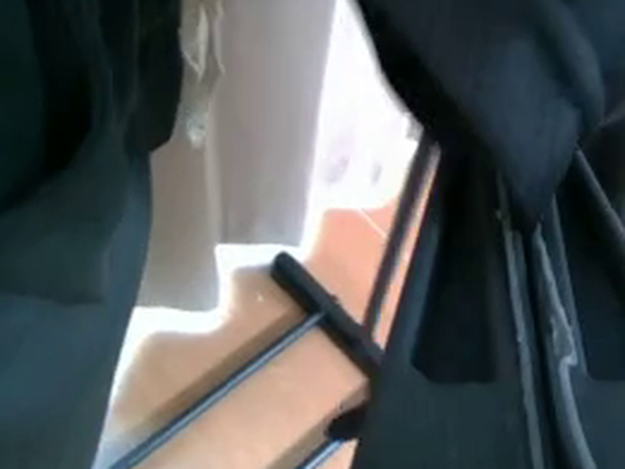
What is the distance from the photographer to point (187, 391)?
1176 millimetres

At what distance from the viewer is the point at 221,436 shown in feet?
3.75

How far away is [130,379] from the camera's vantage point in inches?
46.52

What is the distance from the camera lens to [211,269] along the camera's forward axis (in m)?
1.15

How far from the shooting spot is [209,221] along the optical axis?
3.427 ft

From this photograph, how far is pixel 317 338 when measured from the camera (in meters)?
1.23

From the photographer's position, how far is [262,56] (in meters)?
0.89

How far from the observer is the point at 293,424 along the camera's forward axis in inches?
45.59

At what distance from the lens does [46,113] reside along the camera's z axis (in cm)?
17.9
